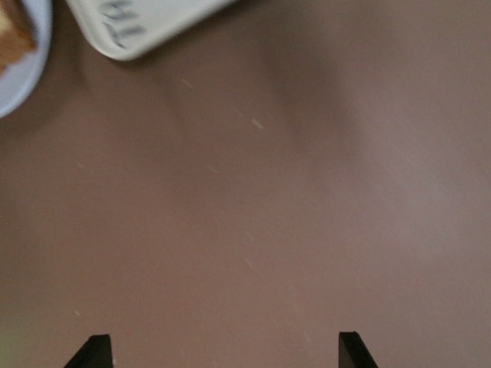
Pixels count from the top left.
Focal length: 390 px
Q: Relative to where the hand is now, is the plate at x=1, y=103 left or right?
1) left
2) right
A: 1
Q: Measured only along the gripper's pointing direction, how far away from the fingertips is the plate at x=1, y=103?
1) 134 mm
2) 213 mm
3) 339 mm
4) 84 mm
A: 2
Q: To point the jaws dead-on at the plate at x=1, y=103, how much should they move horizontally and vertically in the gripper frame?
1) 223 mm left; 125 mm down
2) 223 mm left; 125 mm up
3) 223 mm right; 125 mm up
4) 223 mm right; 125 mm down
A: 2
